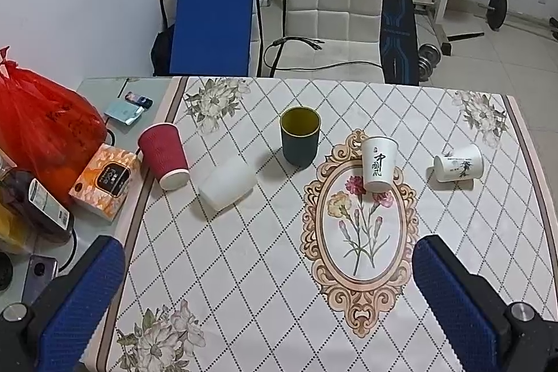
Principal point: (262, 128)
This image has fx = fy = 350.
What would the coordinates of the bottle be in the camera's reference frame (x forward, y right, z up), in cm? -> (47.3, -40.7, -9.9)
